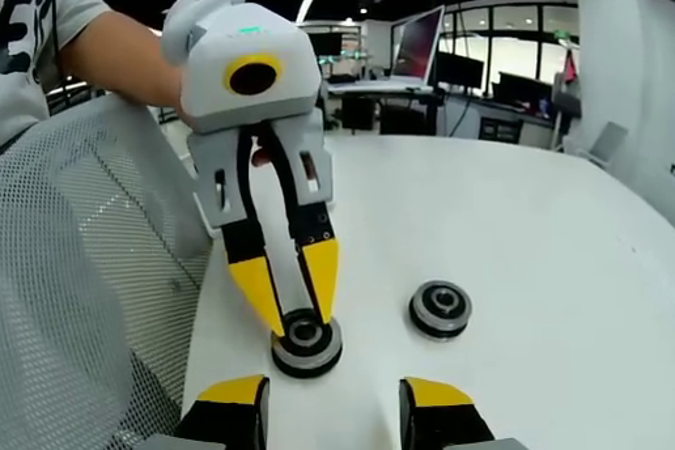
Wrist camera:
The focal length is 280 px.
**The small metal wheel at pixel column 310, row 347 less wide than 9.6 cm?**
Yes.

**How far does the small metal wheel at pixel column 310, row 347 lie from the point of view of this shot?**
About 14.6 cm.

